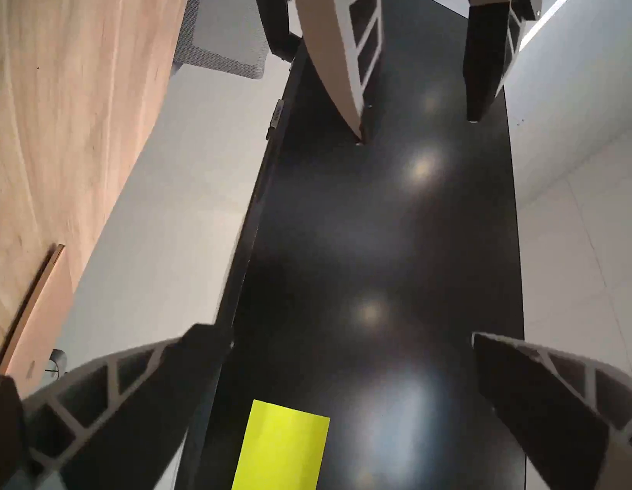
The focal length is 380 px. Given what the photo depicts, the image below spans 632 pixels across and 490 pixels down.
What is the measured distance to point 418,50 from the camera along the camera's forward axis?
57.1cm

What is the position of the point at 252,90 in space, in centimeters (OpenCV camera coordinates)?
(-39.4, -93.7, 224.8)

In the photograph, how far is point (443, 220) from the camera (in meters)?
0.459

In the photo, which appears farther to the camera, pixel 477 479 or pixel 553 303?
pixel 553 303

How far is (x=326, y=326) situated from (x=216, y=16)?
1.037 m

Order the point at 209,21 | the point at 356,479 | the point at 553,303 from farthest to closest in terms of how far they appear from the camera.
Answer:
the point at 553,303 > the point at 209,21 > the point at 356,479

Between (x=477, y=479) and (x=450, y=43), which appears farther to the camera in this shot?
(x=450, y=43)

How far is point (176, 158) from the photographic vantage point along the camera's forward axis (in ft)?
9.008

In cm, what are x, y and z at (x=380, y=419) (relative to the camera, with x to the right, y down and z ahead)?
(5.9, 16.7, 34.7)

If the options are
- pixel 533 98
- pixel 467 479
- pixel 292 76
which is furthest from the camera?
pixel 533 98

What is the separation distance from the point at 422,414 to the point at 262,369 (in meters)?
0.167

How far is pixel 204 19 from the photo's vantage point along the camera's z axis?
1034 mm

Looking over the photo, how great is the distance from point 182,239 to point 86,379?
2826mm

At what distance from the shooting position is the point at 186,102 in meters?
2.391

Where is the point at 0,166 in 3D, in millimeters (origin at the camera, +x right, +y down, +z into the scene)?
(-259, -62, 281)

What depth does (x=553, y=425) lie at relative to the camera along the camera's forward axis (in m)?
0.069

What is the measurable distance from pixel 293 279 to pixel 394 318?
11.6cm

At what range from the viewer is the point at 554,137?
7.125 ft

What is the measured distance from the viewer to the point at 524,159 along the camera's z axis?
7.733 feet

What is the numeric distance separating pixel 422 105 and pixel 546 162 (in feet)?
7.661

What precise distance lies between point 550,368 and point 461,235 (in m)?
0.409

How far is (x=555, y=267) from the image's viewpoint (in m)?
2.265

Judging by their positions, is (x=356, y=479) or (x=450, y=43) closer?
(x=356, y=479)
